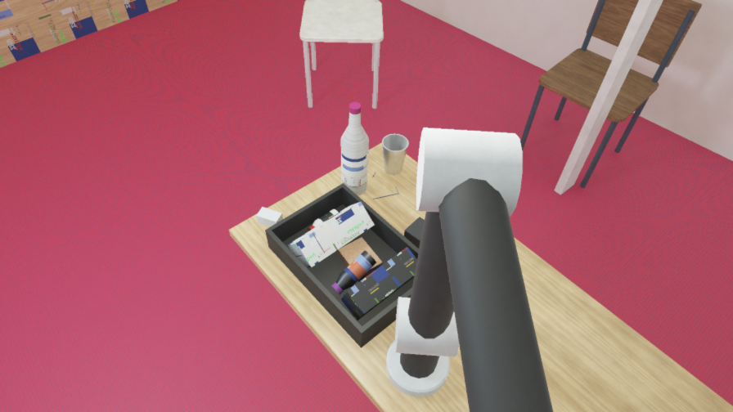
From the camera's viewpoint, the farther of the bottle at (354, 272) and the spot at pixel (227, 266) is the spot at pixel (227, 266).
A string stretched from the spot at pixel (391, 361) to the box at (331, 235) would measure 0.3 m.
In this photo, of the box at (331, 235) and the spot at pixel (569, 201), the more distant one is the spot at pixel (569, 201).
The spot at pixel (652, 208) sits 2.5 m from the camera.
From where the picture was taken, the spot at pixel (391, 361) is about 1.1 m away.
